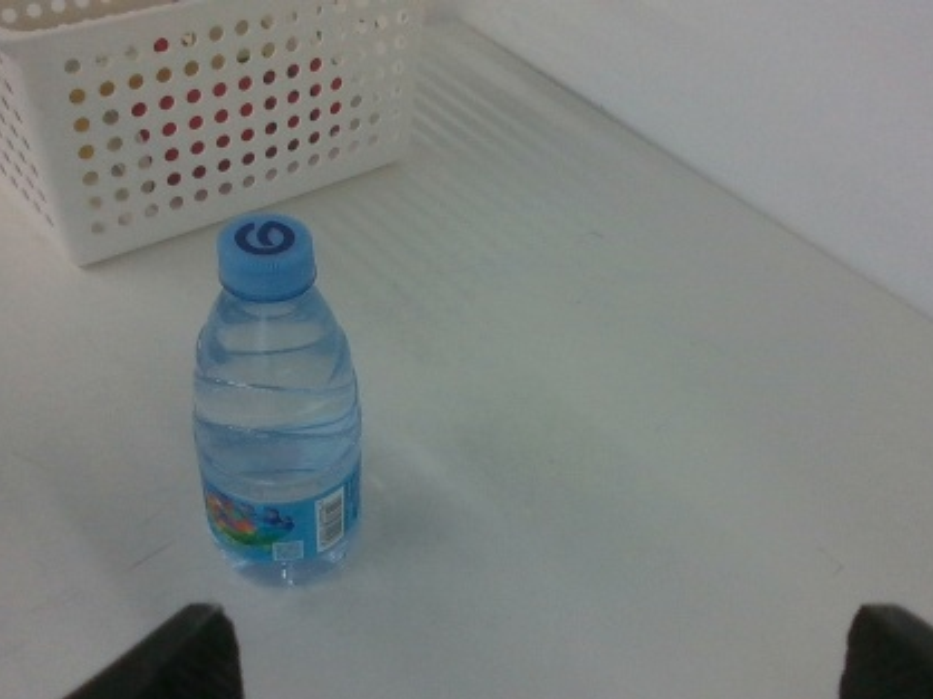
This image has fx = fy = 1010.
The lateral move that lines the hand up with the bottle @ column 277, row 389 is 0.084 m to the left.
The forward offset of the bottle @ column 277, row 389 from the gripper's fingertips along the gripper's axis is 0.237 m.
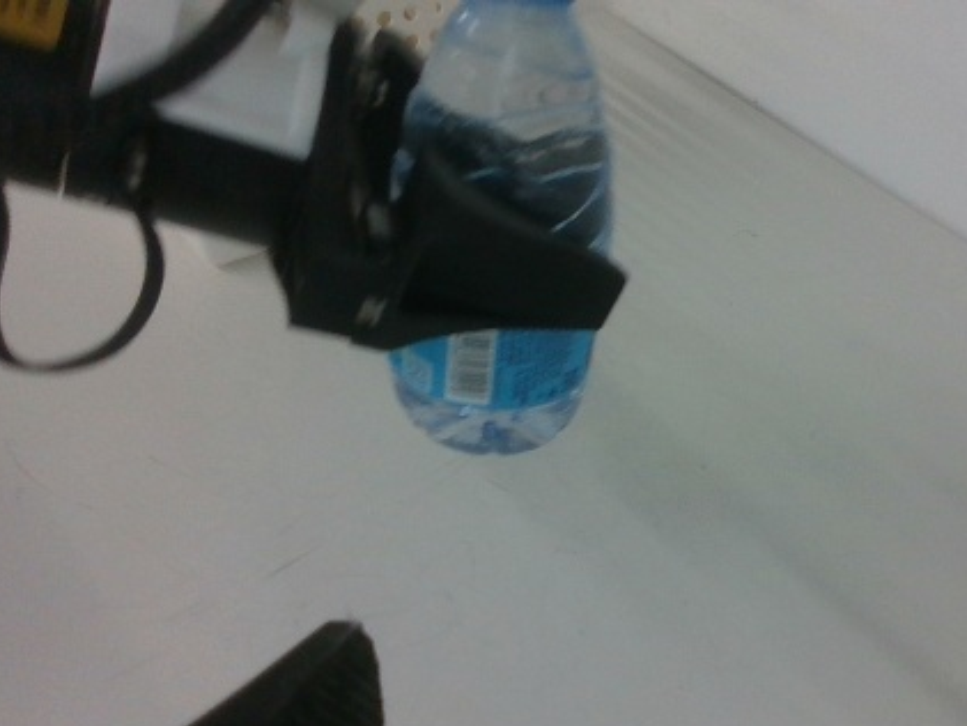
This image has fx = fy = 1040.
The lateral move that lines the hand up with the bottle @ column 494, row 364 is 0.051 m to the left.
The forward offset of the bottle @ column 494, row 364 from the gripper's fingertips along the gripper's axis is 0.197 m.
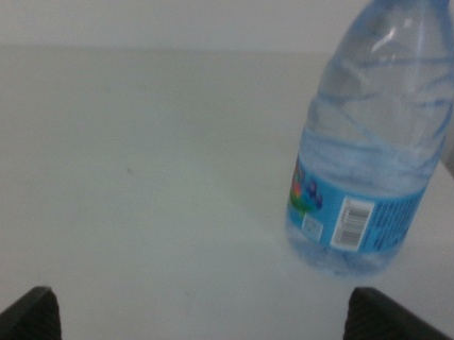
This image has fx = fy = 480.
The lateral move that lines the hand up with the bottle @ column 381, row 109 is 0.079 m to the right.
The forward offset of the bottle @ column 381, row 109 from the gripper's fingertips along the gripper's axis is 0.104 m.
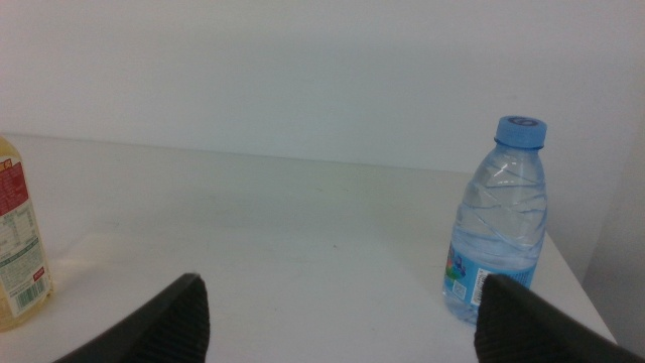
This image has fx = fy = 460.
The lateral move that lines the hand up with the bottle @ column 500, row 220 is 0.116 m to the right.
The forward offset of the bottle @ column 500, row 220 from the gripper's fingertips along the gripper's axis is 0.190 m.
